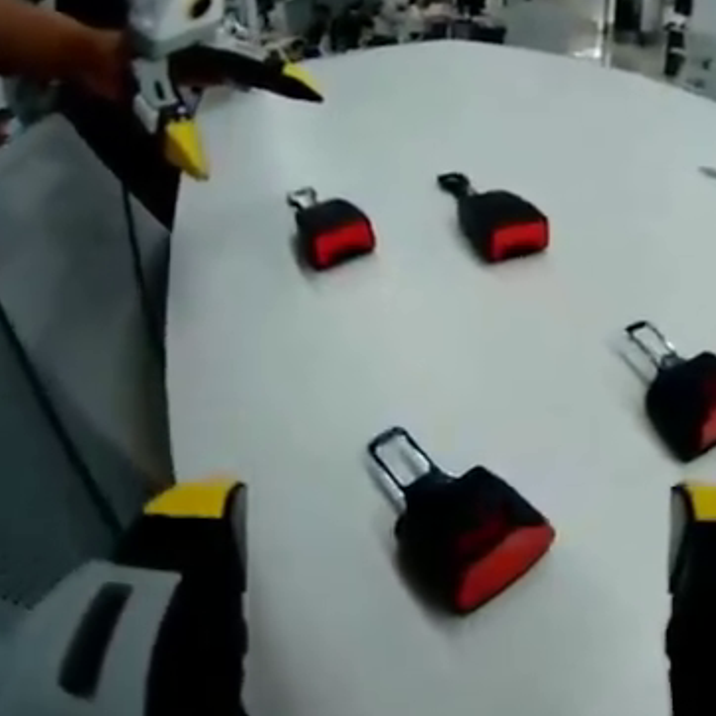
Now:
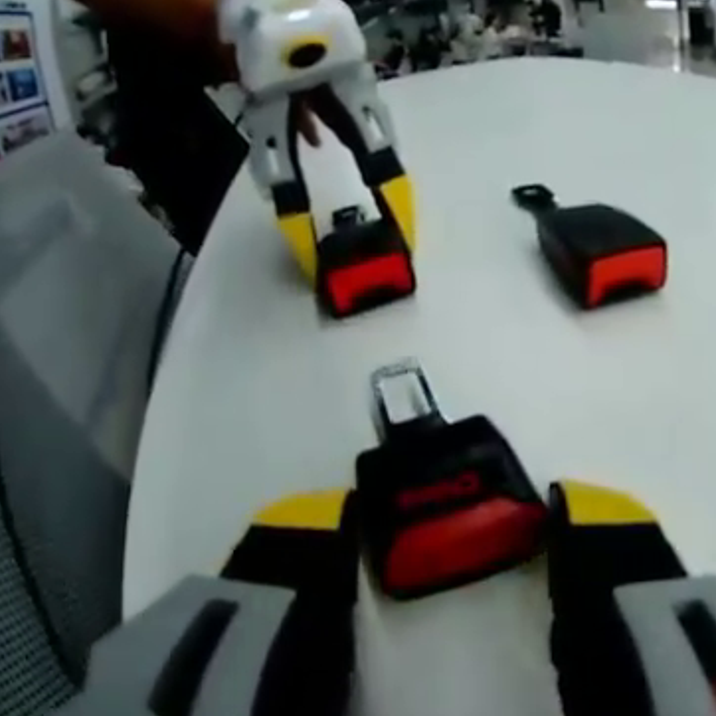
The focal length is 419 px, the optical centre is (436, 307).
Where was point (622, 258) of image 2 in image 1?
[516, 228]
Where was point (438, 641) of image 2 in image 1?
[415, 463]
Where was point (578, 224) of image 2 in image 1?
[486, 206]
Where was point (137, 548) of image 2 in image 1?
[179, 452]
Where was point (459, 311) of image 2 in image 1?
[401, 266]
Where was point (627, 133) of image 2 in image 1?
[534, 125]
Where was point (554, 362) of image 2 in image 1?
[469, 297]
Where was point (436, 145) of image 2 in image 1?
[368, 132]
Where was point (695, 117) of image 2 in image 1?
[598, 110]
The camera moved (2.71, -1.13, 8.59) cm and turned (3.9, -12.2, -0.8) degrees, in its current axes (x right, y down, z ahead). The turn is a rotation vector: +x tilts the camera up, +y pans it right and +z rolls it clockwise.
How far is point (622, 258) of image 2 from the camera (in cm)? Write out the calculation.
Match in image 1: (516, 228)
Lens distortion: too large to triangulate
Estimated depth ≈ 17.7 cm
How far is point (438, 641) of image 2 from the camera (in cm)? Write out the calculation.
Match in image 1: (415, 463)
Lens distortion: too large to triangulate
Estimated depth ≈ 9.2 cm
